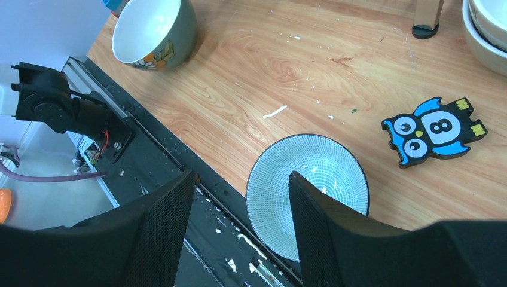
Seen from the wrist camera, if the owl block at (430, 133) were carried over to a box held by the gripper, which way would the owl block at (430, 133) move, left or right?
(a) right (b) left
(b)
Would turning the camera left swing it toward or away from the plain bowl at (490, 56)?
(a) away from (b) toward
(a)
